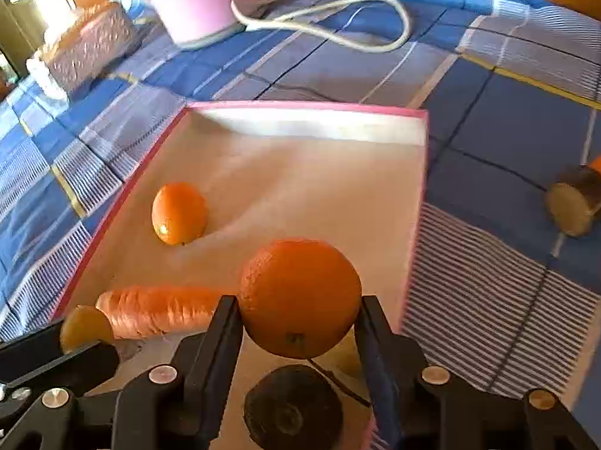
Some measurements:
<question>Compared with the spot now at the image centre, does the small orange at 180,212 slip out of the picture later or earlier when the camera turns left?</question>
<answer>Later.</answer>
<question>Would the large orange at 299,290 have to move leftward in the image to sit directly above or below the small orange at 180,212?</question>
<answer>Yes.</answer>
